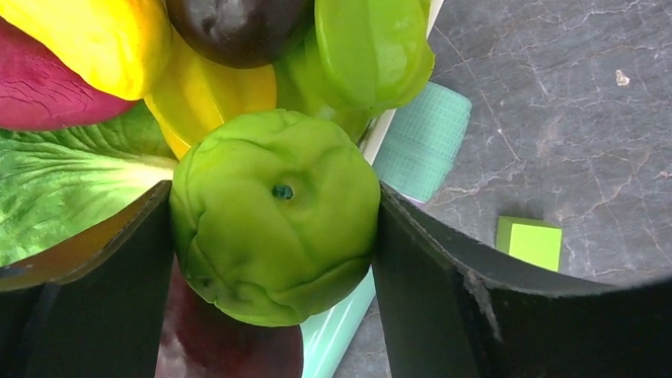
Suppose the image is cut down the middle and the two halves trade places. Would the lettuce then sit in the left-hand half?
no
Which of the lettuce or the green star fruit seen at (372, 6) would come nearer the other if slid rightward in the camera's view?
the lettuce
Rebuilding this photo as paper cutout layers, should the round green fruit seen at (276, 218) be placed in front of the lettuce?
yes
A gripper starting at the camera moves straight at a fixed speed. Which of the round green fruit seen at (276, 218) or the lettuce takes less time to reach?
the round green fruit
